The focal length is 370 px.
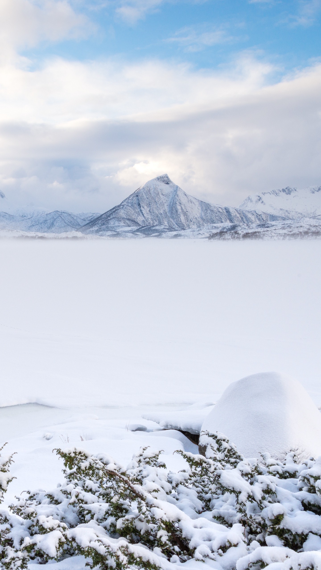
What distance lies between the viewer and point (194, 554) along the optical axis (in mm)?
1795

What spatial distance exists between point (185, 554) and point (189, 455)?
0.66 m

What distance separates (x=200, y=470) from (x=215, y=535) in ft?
2.36

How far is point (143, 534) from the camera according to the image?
186 cm

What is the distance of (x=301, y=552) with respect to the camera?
150 cm

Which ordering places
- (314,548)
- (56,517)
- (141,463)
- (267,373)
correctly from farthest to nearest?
(267,373) > (141,463) > (56,517) > (314,548)

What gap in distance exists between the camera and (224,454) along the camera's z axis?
2.53m

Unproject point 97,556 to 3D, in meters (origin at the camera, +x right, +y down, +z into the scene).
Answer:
(-0.27, 1.16, 1.60)

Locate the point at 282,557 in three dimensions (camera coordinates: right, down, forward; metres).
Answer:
(0.52, 1.16, 1.60)

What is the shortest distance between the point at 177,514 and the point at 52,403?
20.8 feet

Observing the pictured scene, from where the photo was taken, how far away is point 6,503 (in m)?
3.22

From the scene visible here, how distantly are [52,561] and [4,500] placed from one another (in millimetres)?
1794

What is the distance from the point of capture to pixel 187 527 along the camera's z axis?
187 centimetres

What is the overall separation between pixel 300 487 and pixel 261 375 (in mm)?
2738

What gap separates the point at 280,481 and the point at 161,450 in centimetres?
76

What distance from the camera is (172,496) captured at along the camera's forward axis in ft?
7.99

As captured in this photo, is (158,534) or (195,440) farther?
(195,440)

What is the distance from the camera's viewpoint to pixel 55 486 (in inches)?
149

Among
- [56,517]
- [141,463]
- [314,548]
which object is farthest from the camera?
[141,463]

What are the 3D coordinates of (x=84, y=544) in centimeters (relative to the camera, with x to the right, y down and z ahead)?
(-34, 116, 167)

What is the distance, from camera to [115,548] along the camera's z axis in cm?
160

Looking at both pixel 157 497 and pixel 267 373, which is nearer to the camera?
pixel 157 497

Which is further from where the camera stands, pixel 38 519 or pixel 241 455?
pixel 241 455
